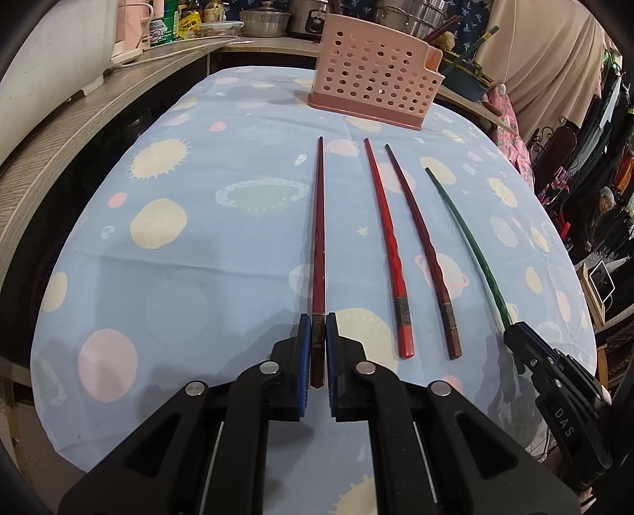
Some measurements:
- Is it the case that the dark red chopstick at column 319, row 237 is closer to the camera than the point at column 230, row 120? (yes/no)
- yes
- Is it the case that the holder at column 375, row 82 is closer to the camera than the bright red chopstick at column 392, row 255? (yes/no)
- no
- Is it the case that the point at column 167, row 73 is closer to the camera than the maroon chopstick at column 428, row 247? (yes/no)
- no
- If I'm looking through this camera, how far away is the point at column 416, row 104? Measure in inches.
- 12 in
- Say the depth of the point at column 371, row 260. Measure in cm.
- 17 cm
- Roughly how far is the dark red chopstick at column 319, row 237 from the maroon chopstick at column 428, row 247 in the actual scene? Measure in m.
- 0.09 m
